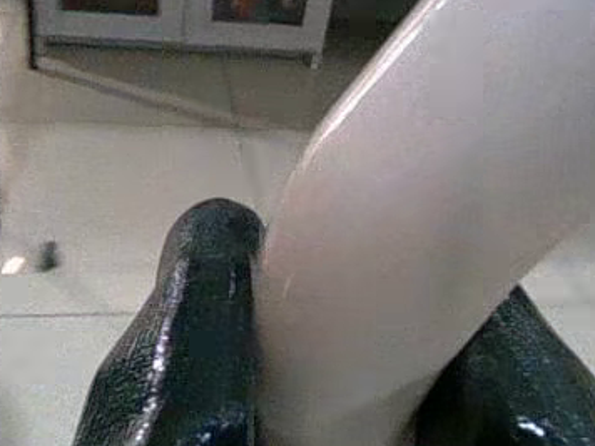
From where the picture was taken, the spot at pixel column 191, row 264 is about 6.7 centimeters away.
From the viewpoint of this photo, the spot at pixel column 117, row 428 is 5.8 centimeters away.
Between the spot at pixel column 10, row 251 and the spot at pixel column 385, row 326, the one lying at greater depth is the spot at pixel column 10, row 251.
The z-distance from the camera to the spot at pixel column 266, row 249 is 6.7 centimeters.
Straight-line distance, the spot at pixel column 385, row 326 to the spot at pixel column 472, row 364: 0.8 centimeters.
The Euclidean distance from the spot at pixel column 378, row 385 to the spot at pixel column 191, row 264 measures 2.2 centimeters.
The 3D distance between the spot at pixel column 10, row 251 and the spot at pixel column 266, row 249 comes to 95.0 centimeters.
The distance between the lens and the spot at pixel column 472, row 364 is 6.0 centimeters.
